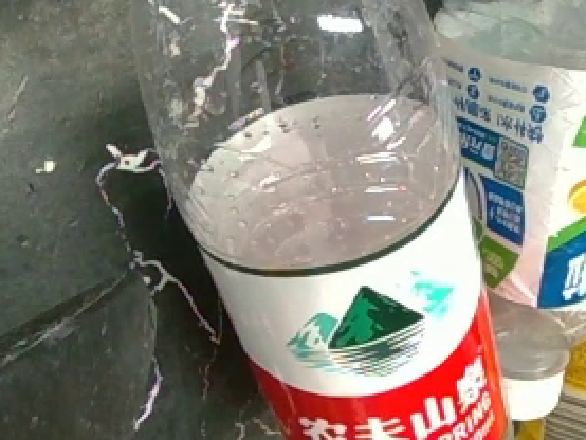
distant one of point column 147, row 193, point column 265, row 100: point column 147, row 193
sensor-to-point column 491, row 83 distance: 23.2 cm
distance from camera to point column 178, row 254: 23.3 cm
